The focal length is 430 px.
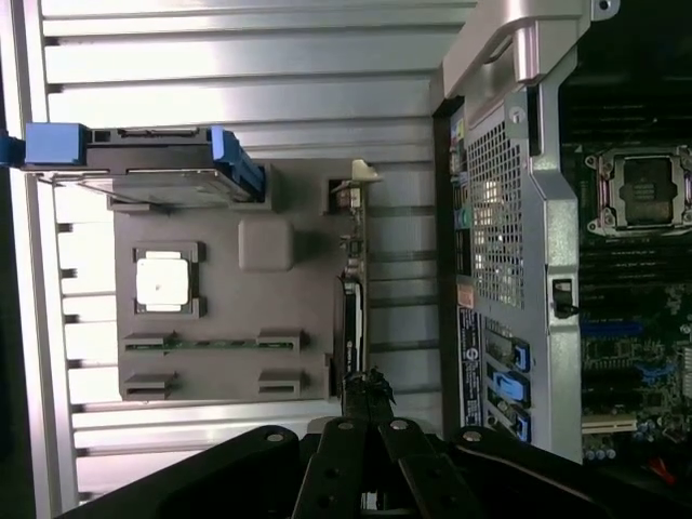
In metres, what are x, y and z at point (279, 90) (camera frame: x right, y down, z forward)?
(-0.057, -0.152, 0.369)

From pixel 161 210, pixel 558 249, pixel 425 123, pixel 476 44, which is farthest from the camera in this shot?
pixel 425 123

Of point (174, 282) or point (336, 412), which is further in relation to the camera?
point (336, 412)

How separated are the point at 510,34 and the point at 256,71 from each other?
22.5cm

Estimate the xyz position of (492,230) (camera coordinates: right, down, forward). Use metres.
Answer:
(0.098, -0.022, 0.282)

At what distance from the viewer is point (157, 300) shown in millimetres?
350

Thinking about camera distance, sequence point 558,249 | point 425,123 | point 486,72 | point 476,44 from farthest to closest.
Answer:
point 425,123 → point 486,72 → point 476,44 → point 558,249

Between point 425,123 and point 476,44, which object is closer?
point 476,44

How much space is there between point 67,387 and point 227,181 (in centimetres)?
26.8

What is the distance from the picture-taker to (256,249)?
0.23m

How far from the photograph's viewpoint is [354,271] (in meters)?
0.30

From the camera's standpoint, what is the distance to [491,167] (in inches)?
10.85

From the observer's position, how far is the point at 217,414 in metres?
0.38

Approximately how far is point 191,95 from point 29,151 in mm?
185

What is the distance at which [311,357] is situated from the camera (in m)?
0.37

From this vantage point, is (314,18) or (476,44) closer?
(476,44)

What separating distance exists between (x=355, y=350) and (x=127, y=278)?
0.685 ft

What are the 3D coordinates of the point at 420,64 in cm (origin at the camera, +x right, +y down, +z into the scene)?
(6.6, -17.5, 37.0)

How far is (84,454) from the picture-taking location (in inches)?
14.83

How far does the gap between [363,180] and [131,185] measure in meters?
0.14

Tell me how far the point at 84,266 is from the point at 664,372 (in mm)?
506

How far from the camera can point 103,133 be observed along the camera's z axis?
21.5 centimetres

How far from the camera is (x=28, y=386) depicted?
1.217 feet
